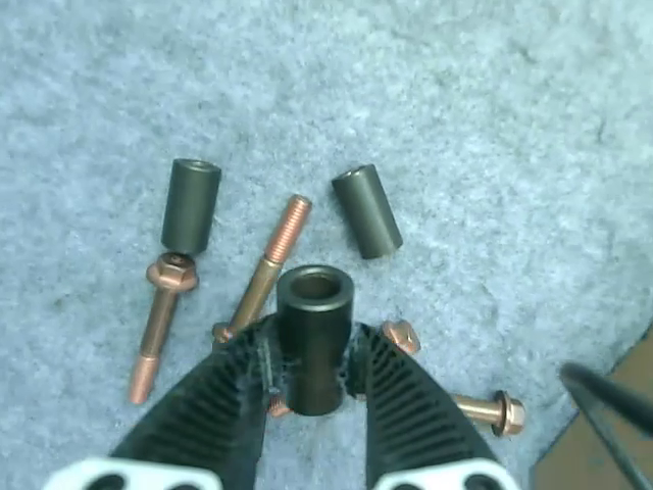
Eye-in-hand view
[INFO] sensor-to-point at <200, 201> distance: 17.4 centimetres
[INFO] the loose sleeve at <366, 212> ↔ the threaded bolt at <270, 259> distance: 4.4 centimetres
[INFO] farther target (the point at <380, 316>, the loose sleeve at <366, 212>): the point at <380, 316>
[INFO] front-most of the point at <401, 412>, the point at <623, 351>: the point at <401, 412>
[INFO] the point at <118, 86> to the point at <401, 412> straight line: 15.8 centimetres
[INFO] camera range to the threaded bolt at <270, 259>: 18.5 centimetres
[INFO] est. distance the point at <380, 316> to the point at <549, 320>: 7.2 centimetres
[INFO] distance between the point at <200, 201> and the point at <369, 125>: 7.1 centimetres
